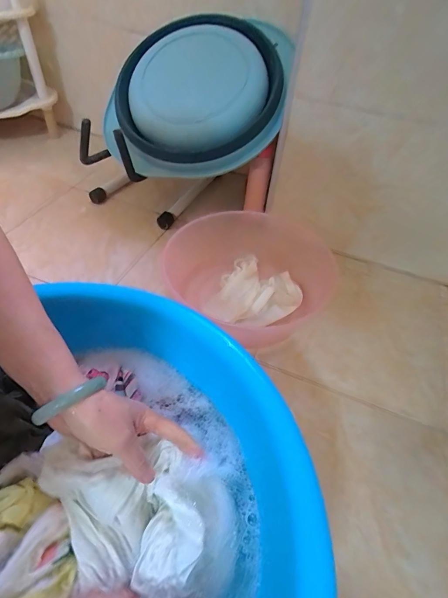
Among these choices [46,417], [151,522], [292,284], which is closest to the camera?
[46,417]

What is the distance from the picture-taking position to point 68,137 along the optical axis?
3.332 feet

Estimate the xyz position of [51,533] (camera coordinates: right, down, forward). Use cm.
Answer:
(-15.8, 21.5, 31.0)

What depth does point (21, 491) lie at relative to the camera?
324 millimetres

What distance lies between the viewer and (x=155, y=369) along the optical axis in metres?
0.420

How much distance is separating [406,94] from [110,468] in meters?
0.646

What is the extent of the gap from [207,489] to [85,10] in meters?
1.083

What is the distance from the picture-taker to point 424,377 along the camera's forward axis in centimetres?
55.9

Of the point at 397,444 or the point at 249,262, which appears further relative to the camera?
the point at 249,262

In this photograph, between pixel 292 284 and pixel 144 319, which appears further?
pixel 292 284

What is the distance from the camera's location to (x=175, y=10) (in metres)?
0.721

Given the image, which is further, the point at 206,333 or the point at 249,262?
the point at 249,262

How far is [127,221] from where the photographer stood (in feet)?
2.604

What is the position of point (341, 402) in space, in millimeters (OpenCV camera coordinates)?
(181, 158, 519)

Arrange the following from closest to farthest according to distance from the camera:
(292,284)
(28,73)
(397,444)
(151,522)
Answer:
(151,522), (397,444), (292,284), (28,73)

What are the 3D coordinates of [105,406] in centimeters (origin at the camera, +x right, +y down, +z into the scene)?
(-10.6, 9.6, 30.2)

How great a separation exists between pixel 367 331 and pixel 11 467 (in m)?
0.573

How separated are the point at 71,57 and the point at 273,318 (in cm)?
93.2

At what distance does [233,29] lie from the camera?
67.5 cm

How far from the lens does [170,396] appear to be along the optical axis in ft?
1.332

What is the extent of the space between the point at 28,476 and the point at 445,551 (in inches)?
18.74

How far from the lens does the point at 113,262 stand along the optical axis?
0.713 m

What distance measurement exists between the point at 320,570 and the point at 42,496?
259 mm
